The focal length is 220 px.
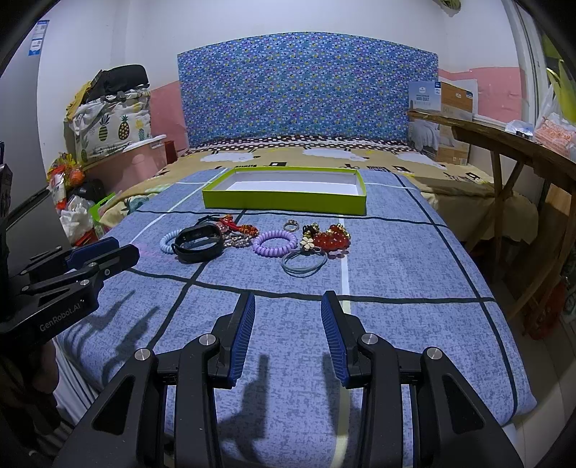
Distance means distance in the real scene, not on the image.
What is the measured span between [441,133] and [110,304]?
151.4cm

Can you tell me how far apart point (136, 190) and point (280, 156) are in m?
0.677

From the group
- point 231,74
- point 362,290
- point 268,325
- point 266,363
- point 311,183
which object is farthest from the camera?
point 231,74

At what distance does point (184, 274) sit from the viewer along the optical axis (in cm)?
22.4

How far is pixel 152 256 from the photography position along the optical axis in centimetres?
26.1

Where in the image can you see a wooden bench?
[511,144]

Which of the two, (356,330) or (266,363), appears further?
(266,363)

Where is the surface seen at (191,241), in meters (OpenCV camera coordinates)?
(-0.128, 0.000, 0.279)

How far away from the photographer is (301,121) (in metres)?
1.385

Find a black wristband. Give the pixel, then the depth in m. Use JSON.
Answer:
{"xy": [199, 242], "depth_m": 0.285}

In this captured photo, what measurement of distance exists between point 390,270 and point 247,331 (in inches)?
7.02

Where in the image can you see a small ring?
[291, 226]

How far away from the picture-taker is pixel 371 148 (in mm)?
1229

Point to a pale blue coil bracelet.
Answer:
(168, 242)

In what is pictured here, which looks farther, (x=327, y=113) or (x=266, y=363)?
(x=327, y=113)

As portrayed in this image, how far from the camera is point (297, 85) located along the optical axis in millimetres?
1240

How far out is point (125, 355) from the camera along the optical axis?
5.26 inches

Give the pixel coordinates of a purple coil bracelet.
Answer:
(275, 243)

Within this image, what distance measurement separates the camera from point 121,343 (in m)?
0.143

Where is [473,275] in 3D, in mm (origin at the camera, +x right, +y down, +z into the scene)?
(227, 42, 196)

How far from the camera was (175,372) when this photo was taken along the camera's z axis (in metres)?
0.063

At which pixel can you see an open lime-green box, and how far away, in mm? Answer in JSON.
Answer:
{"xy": [284, 203], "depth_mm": 347}

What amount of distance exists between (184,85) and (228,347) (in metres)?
1.848
